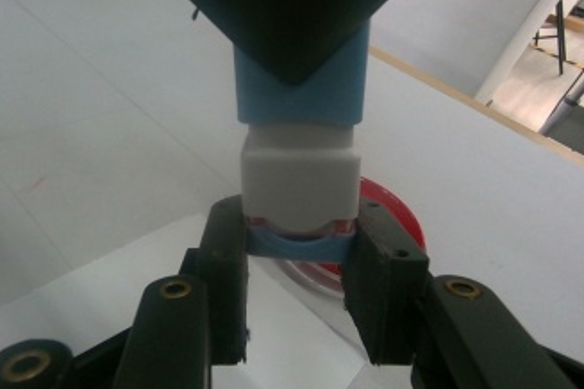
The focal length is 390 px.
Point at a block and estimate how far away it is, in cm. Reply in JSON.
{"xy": [299, 179], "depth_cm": 8.5}
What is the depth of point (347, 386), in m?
0.145
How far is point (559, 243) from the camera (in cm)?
24.9
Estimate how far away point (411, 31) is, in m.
1.505
